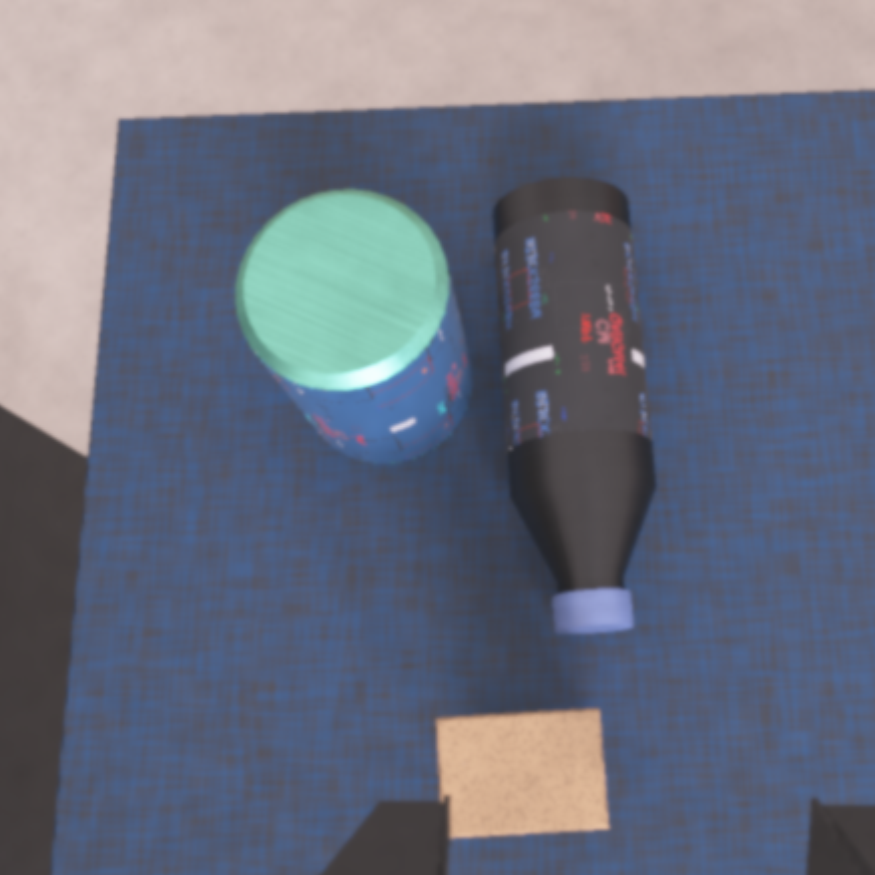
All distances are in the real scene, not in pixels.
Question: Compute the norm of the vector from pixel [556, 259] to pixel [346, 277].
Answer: 0.093 meters

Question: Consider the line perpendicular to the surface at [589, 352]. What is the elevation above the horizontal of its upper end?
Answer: 78°

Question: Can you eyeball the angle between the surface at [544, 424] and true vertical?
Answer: 63°

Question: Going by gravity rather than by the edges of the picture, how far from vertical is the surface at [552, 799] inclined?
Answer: 90°

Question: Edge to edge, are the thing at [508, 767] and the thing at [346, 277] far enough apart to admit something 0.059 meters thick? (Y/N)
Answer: Y

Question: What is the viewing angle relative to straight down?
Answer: 17°

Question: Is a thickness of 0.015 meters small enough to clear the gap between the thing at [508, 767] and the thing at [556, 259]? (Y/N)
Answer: Y

